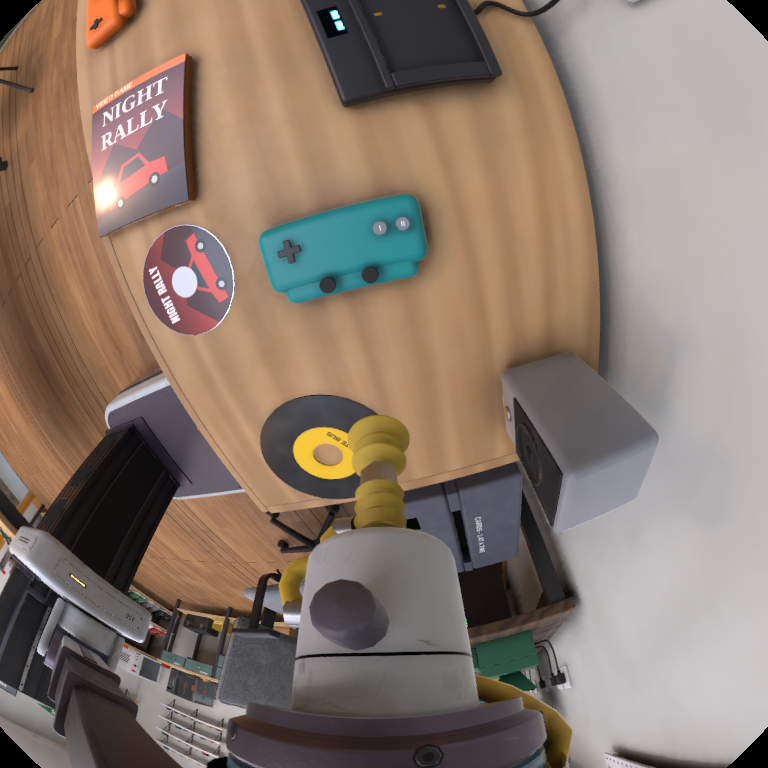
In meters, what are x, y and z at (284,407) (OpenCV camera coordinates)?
(-0.112, 0.026, 0.336)

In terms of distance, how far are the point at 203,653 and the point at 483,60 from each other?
459.2 cm

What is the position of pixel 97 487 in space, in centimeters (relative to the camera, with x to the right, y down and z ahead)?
(-82.8, 29.9, 58.9)

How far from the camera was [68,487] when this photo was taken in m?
0.563

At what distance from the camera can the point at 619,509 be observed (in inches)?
13.25

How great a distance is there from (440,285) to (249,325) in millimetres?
191

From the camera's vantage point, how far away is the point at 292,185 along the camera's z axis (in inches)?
8.82

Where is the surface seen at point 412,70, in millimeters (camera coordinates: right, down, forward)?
(22, -246, 154)

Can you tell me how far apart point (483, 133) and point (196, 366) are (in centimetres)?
37.8

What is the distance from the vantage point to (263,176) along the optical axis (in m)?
0.217

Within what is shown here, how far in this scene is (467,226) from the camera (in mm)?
246

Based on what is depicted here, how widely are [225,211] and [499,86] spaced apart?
0.915 ft

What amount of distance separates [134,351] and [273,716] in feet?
4.415

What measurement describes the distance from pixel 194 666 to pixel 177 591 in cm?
86.2

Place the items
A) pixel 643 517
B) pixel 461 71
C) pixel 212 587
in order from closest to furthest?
pixel 461 71 → pixel 643 517 → pixel 212 587

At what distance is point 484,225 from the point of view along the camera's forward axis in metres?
0.245

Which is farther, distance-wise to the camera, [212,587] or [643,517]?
[212,587]

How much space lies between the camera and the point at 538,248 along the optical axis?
0.254 metres

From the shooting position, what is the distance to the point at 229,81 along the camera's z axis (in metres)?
0.161

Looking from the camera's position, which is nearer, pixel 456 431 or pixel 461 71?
pixel 461 71

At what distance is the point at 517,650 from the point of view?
493 mm

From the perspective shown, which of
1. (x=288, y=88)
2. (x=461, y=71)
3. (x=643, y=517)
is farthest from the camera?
(x=643, y=517)

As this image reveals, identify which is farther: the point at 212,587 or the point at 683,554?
the point at 212,587
